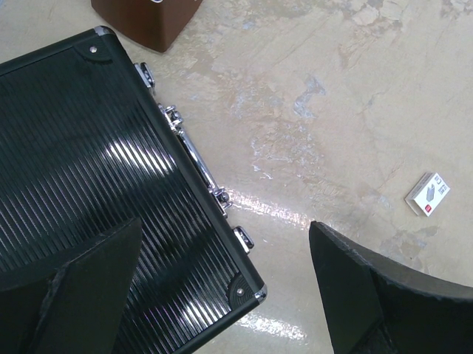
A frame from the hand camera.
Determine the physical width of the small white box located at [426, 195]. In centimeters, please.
4 centimeters

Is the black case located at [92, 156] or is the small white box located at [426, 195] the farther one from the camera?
The small white box, by depth.

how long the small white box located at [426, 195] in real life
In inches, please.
It measures roughly 2 inches.

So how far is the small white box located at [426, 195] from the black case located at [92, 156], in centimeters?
About 38 centimeters, straight-line.

